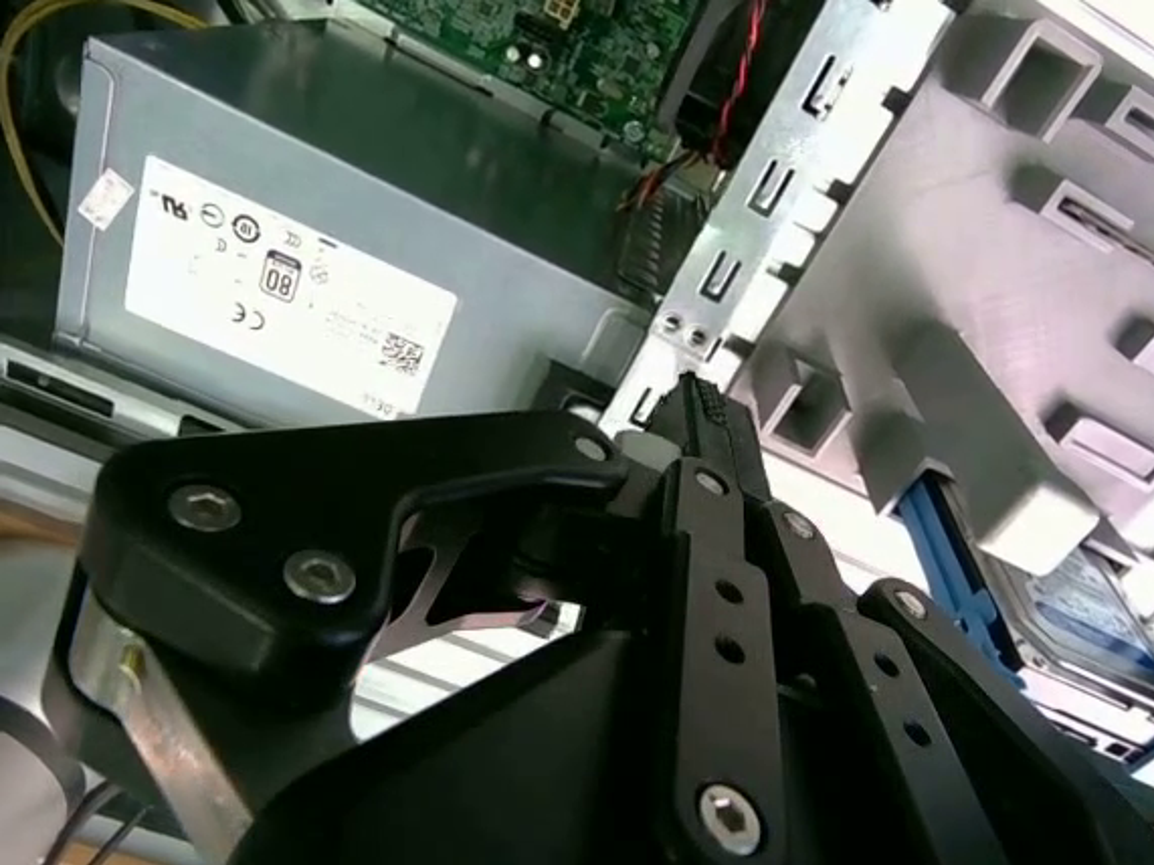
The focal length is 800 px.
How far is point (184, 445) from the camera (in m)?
0.081
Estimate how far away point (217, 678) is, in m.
0.072
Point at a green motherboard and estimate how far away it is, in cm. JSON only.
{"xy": [595, 59], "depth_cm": 29.5}
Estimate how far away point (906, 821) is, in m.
0.071
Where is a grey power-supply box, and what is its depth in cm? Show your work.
Position in the image: (320, 233)
Endpoints: (69, 223), (619, 223)
Apparent size = 619 - 69 = 550 px
Real size ≈ 14.3 cm
Depth = focal length * real size / apparent size = 800 * 14.3 / 550 = 20.8 cm
